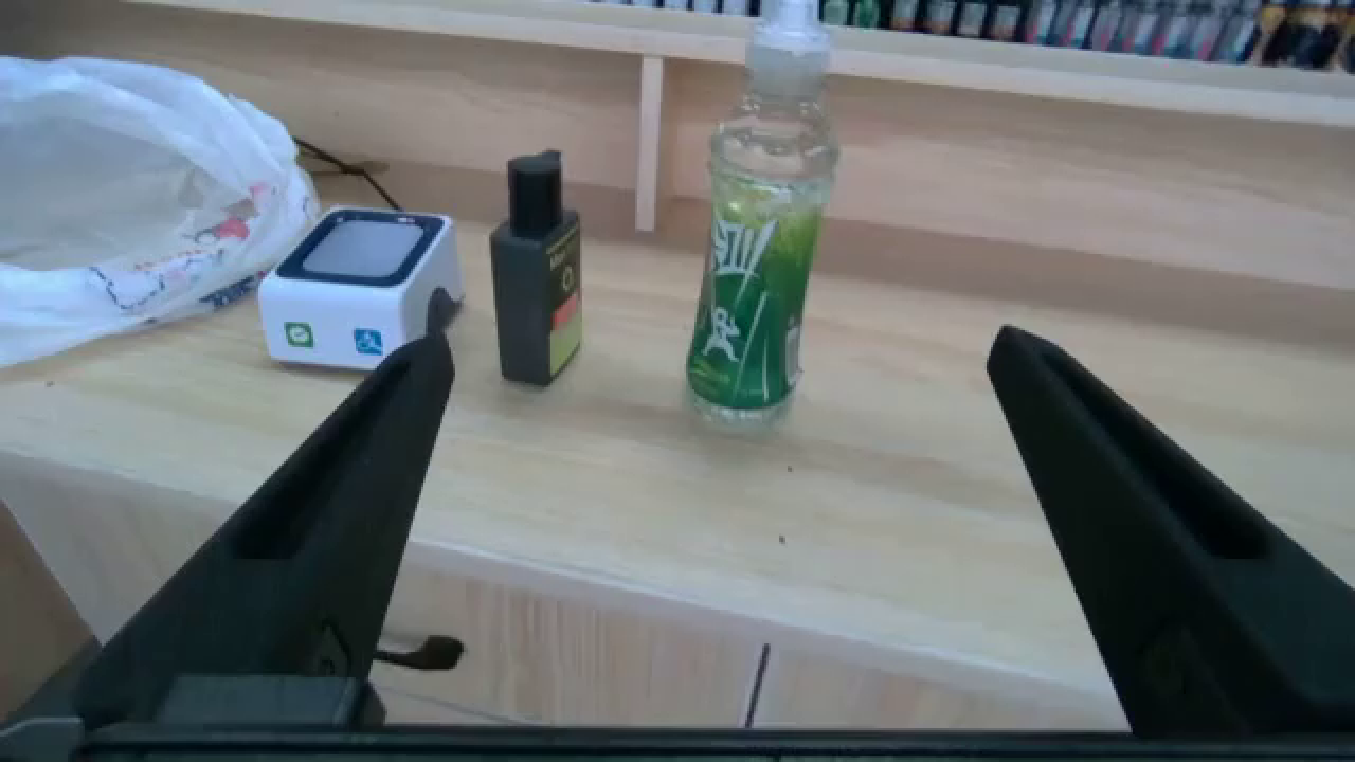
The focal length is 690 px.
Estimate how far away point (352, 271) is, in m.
0.449
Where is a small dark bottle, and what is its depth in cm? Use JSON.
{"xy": [536, 276], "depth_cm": 40.9}
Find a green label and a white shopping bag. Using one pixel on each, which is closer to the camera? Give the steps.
Green label: at (756, 242), depth ≈ 35.2 cm
White shopping bag: at (128, 191), depth ≈ 63.4 cm
Compare the depths: 35.2 < 63.4
Closer: green label
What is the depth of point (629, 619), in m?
0.338
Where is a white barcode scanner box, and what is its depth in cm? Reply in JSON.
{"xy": [363, 286], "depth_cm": 43.3}
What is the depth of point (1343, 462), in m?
0.457
